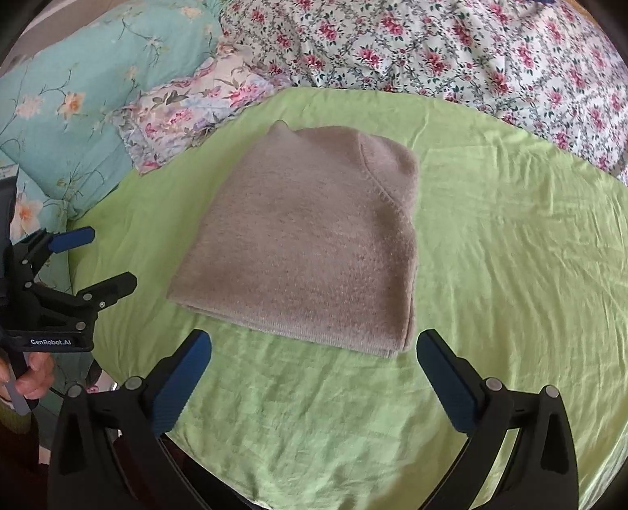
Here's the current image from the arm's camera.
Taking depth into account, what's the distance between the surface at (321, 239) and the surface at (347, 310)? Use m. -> 0.066 m
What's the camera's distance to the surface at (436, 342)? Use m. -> 0.090 m
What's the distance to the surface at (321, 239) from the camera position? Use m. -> 0.212 m
